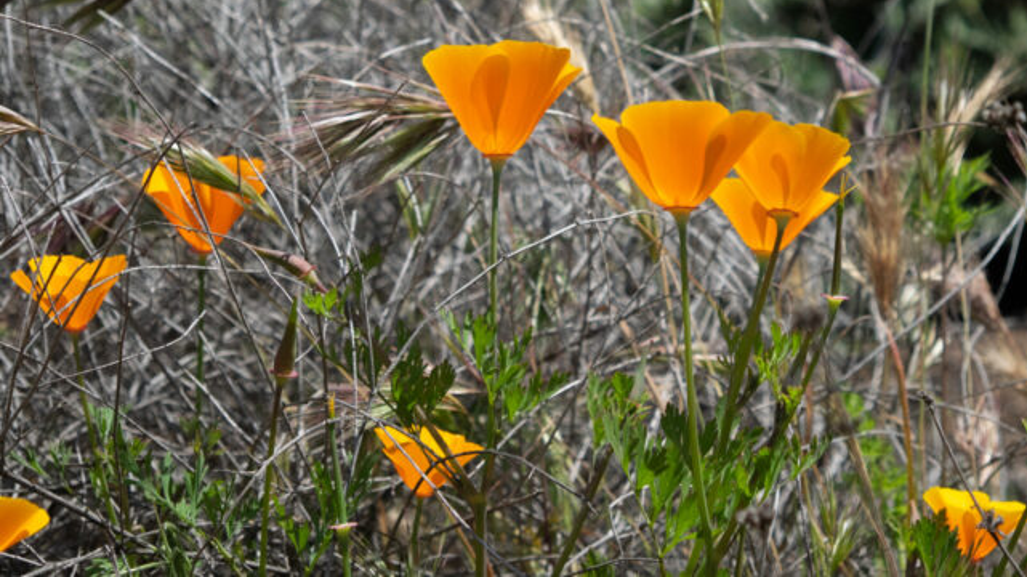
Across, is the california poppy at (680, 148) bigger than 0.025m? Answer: yes
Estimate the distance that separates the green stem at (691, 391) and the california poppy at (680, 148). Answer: 0.066m
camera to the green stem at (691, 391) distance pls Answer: 0.494m
